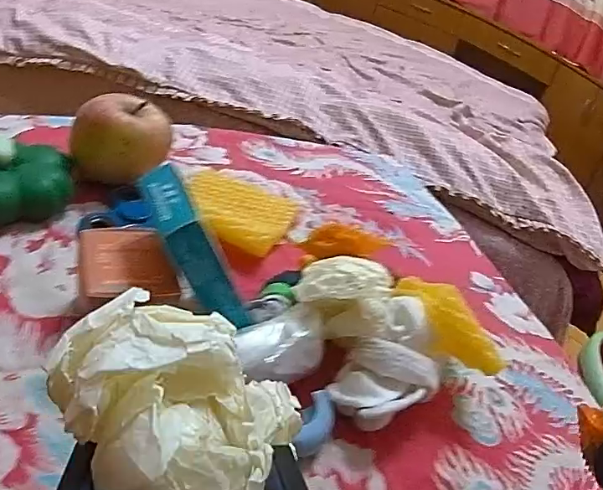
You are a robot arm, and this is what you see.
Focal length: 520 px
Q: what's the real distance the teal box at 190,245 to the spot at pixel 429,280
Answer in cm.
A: About 23.8 centimetres apart.
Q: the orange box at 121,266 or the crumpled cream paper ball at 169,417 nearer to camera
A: The crumpled cream paper ball, by the look of it.
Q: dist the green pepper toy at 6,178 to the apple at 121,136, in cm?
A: I get 8.1 centimetres.
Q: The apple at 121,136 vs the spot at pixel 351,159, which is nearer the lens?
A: It's the apple at 121,136.
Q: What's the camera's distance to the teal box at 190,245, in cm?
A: The teal box at 190,245 sits about 20.8 centimetres away.
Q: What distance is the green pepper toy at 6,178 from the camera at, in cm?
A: 28.1 centimetres from the camera.
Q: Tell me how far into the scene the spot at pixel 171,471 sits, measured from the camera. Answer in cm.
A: That's 8.8 centimetres.
